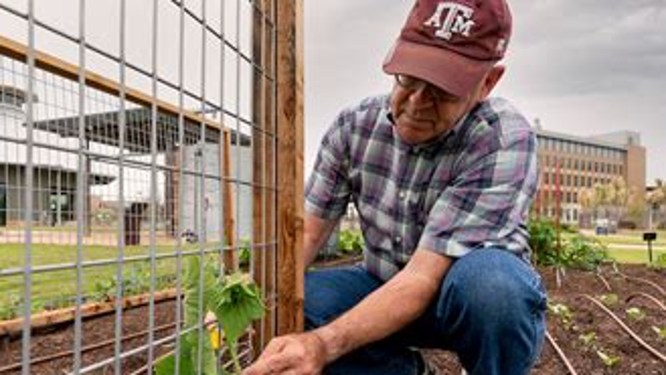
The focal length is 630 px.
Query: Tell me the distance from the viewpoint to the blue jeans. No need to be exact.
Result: Roughly 116cm.
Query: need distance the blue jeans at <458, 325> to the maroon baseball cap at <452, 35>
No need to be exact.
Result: Roughly 52cm.
